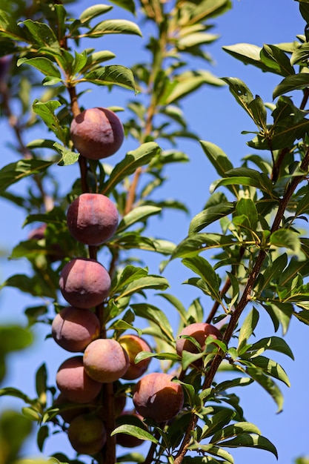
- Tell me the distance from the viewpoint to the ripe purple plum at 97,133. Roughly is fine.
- 0.77 m
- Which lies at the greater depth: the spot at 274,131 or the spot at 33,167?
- The spot at 33,167
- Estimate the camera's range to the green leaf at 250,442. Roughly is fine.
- 0.70 m
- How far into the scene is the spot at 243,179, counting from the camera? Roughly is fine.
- 0.70 m
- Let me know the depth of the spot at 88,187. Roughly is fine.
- 0.81 m
